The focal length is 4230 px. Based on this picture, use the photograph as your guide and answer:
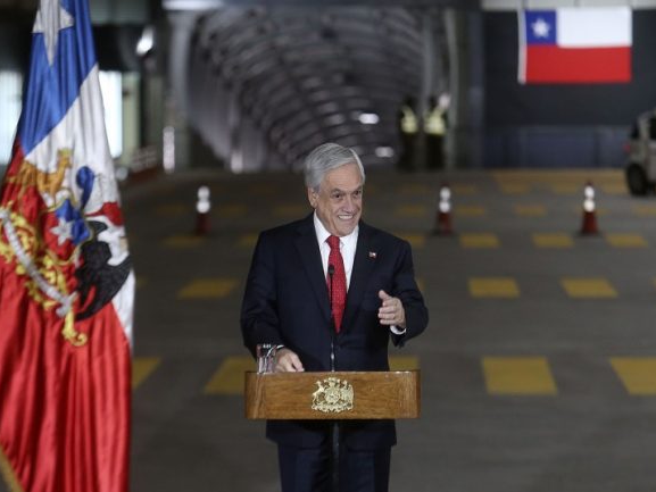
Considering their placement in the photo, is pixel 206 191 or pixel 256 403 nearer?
pixel 256 403

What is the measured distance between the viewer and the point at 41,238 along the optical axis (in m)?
18.2

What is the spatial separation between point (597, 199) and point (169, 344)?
4180 cm

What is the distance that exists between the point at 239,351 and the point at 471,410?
6.99 m

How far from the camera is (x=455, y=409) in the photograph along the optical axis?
1198 inches

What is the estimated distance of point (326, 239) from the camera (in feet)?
51.4

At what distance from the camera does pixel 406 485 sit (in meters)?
24.5

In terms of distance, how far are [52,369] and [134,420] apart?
1164 cm

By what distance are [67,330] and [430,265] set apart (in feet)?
115

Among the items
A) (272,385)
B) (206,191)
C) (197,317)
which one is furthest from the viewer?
(206,191)

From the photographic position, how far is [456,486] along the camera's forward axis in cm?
2441

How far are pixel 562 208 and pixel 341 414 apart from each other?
60.0m

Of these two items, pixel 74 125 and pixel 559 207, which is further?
pixel 559 207

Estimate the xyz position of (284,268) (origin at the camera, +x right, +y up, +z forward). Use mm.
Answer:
(-161, -85, 15756)

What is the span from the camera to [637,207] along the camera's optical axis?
74593mm

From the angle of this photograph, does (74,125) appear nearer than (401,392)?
No

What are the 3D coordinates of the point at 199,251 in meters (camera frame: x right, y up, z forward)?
(-1.75, -0.08, 57.54)

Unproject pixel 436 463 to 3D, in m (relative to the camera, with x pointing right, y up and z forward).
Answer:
(0.66, -1.33, 25.96)

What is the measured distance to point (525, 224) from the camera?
220 ft

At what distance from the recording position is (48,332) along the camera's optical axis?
18079 mm

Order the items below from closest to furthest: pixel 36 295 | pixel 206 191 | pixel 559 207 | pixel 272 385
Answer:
1. pixel 272 385
2. pixel 36 295
3. pixel 206 191
4. pixel 559 207

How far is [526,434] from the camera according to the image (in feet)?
92.3

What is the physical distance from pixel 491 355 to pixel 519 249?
21.5 m
